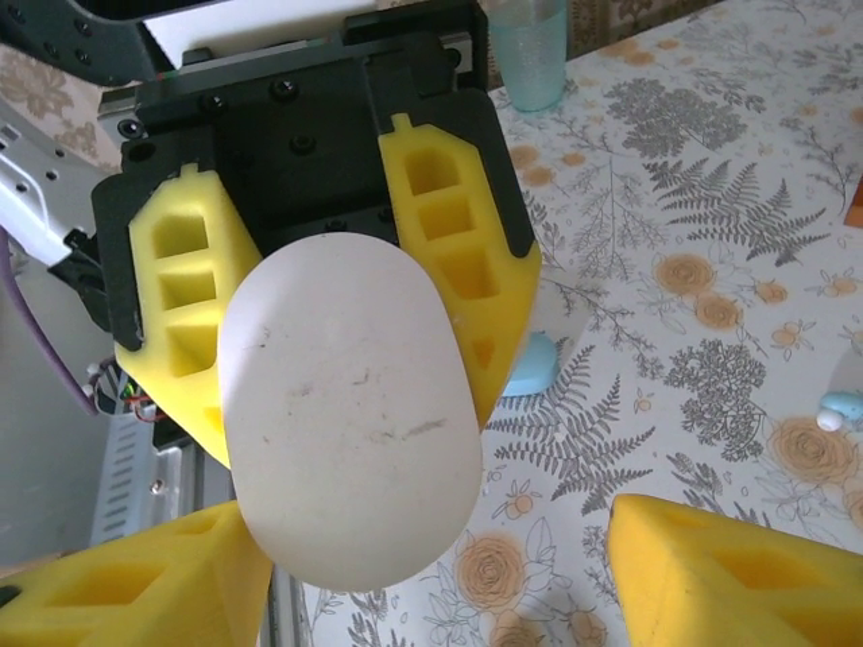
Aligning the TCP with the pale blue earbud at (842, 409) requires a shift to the right.
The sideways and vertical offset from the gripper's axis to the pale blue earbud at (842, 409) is 229 mm to the right and 96 mm down.
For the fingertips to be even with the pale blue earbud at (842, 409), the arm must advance 173 mm.
